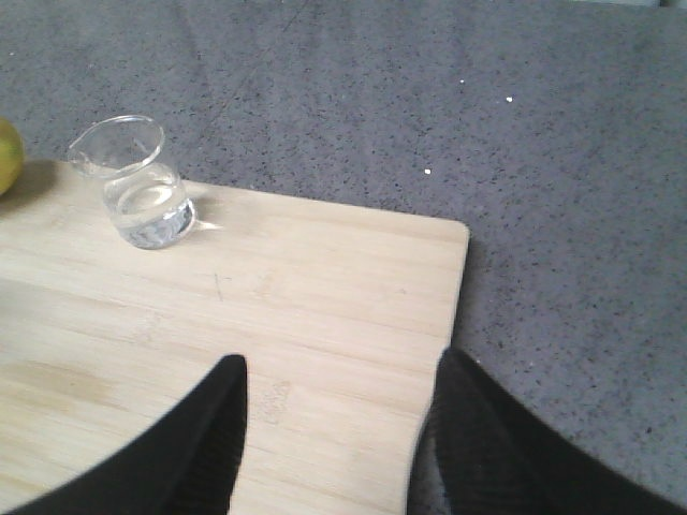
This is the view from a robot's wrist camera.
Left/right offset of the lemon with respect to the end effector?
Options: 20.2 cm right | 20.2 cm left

20.2 cm left

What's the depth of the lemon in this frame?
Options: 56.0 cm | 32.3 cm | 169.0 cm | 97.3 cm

32.3 cm

